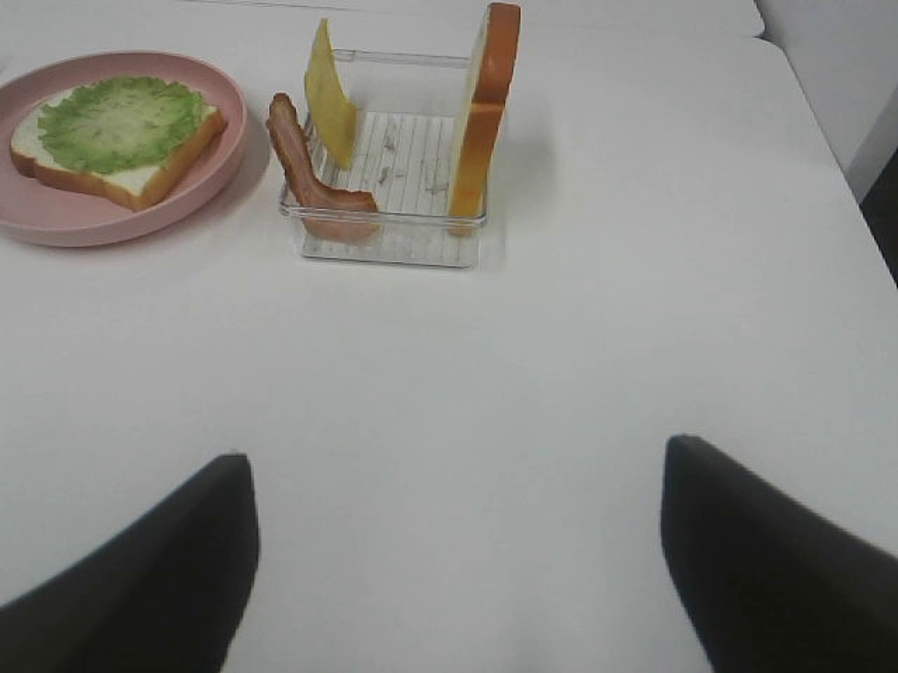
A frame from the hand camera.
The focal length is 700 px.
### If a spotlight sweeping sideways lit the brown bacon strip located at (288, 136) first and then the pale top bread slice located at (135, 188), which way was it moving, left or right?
Left

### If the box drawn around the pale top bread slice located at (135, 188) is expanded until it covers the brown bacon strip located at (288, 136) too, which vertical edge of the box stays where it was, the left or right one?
Left

